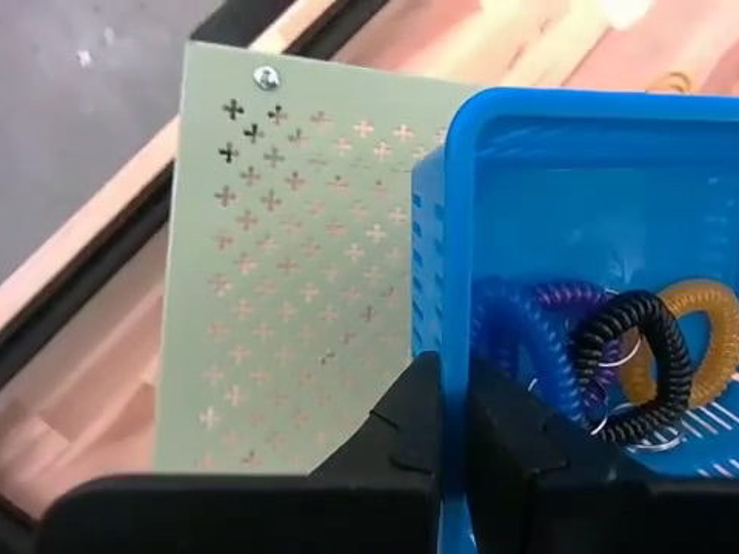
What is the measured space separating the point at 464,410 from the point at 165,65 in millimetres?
1397

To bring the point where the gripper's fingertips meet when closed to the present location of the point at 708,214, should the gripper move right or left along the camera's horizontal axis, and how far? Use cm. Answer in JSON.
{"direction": "right", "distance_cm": 11.6}

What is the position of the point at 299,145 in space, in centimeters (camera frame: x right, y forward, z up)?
(-2.6, 18.8, 4.9)

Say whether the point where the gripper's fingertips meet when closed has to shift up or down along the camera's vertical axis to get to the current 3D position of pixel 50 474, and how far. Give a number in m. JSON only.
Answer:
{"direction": "down", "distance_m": 0.102}

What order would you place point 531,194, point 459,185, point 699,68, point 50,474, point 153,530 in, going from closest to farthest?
point 153,530 < point 459,185 < point 531,194 < point 50,474 < point 699,68

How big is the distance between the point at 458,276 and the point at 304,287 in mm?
111

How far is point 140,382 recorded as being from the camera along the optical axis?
1.065 ft

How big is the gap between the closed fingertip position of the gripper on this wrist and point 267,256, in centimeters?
9.8

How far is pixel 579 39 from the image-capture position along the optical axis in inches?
14.33

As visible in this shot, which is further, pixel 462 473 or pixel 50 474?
pixel 50 474

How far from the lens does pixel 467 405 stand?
0.086 metres

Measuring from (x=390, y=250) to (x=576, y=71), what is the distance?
26.9cm

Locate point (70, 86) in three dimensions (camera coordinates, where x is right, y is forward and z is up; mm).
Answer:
(-710, 1231, 452)

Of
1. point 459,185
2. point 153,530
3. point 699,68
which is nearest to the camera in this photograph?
point 153,530

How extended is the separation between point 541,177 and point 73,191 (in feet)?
4.346

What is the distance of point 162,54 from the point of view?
4.141ft

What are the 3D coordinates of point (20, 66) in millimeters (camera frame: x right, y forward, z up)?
(-810, 1214, 490)

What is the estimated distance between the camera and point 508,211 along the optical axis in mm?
171

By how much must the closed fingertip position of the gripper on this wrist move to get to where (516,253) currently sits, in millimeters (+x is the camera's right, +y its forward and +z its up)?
(35, 66, 29)

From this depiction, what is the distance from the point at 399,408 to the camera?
0.248ft

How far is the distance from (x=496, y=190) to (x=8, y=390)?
0.314m

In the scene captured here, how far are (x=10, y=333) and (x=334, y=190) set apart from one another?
9.12 inches

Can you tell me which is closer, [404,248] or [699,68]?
[404,248]

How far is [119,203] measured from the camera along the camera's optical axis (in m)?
0.305

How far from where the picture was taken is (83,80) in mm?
1236

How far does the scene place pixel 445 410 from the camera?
0.086 metres

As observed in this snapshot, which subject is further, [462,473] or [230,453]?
[230,453]
